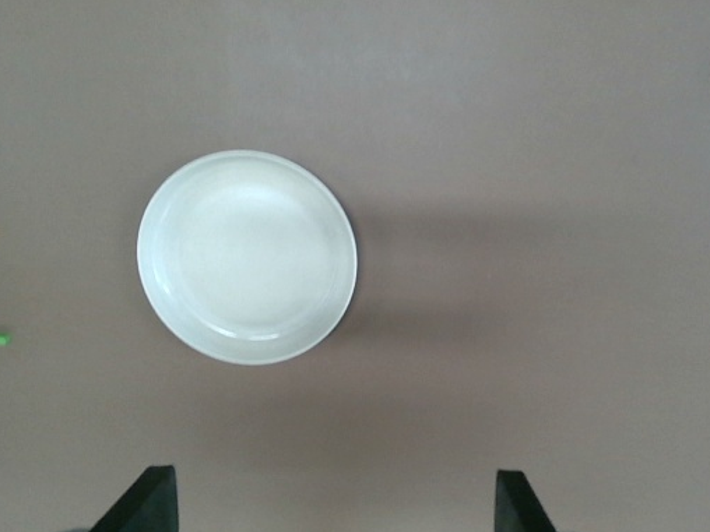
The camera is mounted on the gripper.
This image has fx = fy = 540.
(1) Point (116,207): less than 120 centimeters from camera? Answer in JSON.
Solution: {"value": true}
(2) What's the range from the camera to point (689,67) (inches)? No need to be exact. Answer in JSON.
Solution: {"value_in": 18}
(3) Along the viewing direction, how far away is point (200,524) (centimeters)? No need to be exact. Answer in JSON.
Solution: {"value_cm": 59}
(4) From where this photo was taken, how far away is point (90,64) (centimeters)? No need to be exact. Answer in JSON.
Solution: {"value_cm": 48}
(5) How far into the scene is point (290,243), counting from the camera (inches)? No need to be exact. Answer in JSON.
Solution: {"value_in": 20}
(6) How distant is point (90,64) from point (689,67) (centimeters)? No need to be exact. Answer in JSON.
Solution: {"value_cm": 52}
